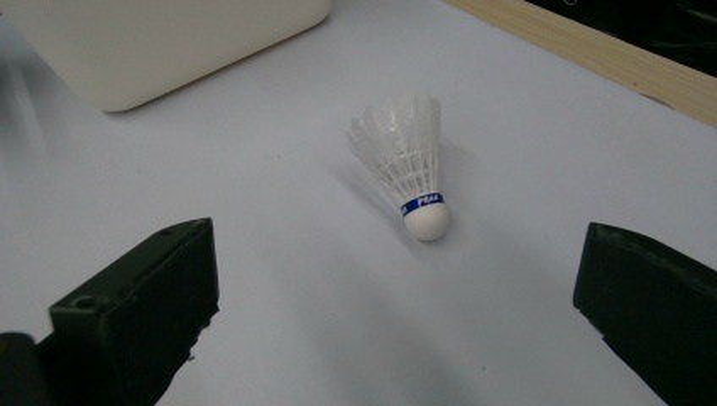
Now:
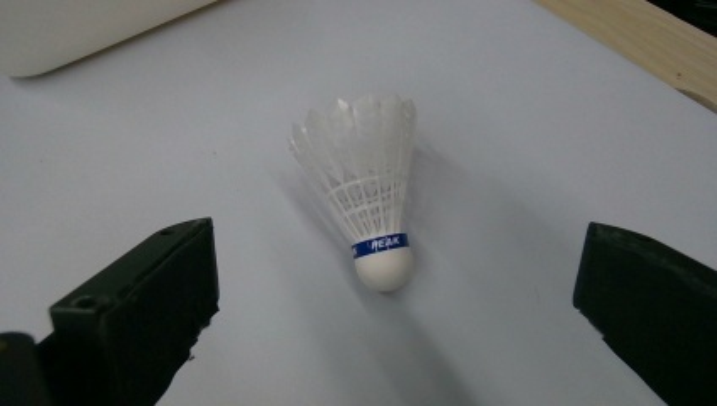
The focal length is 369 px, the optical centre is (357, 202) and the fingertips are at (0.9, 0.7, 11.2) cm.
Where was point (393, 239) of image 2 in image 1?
[433, 197]
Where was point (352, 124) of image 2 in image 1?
[399, 113]
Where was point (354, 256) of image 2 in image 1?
[403, 214]
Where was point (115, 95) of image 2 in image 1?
[192, 120]
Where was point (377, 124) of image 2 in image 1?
[416, 113]
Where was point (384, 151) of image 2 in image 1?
[423, 132]
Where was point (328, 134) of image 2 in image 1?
[382, 122]
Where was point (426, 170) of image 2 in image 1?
[450, 158]
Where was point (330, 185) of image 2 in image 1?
[383, 162]
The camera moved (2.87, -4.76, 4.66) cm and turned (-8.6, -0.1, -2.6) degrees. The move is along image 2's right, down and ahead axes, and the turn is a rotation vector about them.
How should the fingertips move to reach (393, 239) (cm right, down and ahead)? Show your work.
Match in image 1: (433, 197)
Lens distortion: small
Corrected for the turn = (433, 197) rotated by (8.6, 0.1, 2.6) degrees = (436, 145)
Parallax in y = 145 - 239 = -94 px
Pixels from centre = 145 - 202 = -57 px
Depth = (focal length * move down - pixels from centre * move ahead) / parallax = (369 * (-4.76) - (-57) * 4.66) / (-94) = (-1756.44 - (-265.62)) / (-94) = -1490.82 / (-94) = 15.9 cm
Right of the camera = (x - centre x) * depth / focal length = (393 - 357) * 15.9 / 369 = 1.6 cm
Down from the camera = (y - centre y) * depth / focal length = (239 - 202) * 15.9 / 369 = 1.6 cm
From the fingertips = (right, down, depth) - fingertips = (1.6, 1.6, 15.9) - (0.9, 0.7, 11.2) = (0.7, 0.9, 4.7) cm
Between the fingers? no
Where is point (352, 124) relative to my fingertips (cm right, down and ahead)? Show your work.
Match in image 1: (399, 113)
Lens distortion: small
Corrected for the turn = (399, 113) rotated by (8.6, 0.1, 2.6) degrees = (407, 54)
Parallax in y = 54 - 124 = -70 px
Pixels from centre = 54 - 202 = -148 px
Depth = (focal length * move down - pixels from centre * move ahead) / parallax = (369 * (-4.76) - (-148) * 4.66) / (-70) = (-1756.44 - (-689.68)) / (-70) = -1066.76 / (-70) = 15.2 cm
Right of the camera = (x - centre x) * depth / focal length = (352 - 357) * 15.2 / 369 = -0.2 cm
Down from the camera = (y - centre y) * depth / focal length = (124 - 202) * 15.2 / 369 = -3.2 cm
From the fingertips = (right, down, depth) - fingertips = (-0.2, -3.2, 15.2) - (0.9, 0.7, 11.2) = (-1.1, -3.9, 4.0) cm
Between the fingers? no
